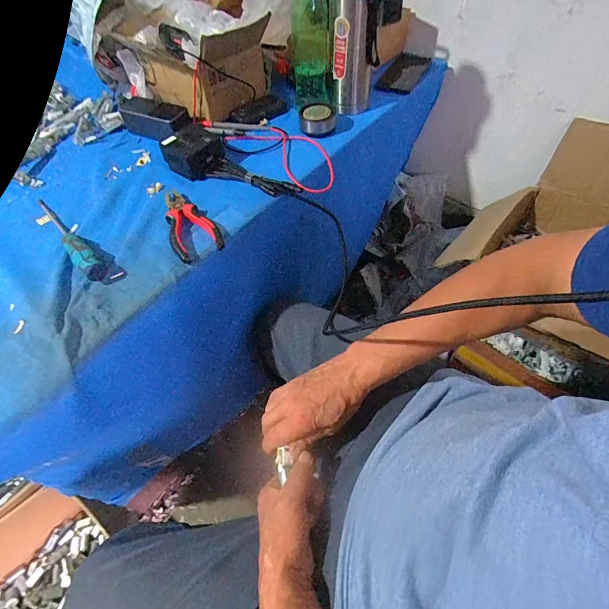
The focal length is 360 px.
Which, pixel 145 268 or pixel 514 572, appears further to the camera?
pixel 145 268

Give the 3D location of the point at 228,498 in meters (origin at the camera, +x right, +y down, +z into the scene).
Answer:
(-0.188, 0.477, 0.889)

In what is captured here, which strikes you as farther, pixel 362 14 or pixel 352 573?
pixel 362 14

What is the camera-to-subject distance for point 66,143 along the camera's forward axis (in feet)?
2.246

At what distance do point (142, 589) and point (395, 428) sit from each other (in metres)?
0.324

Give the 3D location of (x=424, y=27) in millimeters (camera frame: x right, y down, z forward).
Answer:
(260, -601, 787)

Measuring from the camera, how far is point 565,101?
736mm

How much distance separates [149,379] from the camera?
1.803 feet

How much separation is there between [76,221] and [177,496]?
0.693 meters

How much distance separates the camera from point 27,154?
64.7 centimetres

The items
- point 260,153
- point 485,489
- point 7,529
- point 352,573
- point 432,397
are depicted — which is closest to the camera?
point 485,489

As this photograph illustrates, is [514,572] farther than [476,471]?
No

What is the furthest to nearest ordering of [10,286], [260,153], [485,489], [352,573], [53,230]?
[260,153]
[53,230]
[10,286]
[352,573]
[485,489]

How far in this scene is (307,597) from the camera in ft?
1.045

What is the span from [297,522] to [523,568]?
7.74 inches

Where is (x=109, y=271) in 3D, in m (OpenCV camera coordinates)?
(-0.262, -0.044, 0.485)

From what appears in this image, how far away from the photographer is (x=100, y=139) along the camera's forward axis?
0.686m

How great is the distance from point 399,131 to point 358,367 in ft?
2.135

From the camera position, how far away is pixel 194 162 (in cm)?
58.9

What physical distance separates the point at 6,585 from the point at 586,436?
1.089 m

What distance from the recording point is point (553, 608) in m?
0.199

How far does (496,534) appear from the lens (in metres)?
0.238

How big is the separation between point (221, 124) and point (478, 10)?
0.558 metres
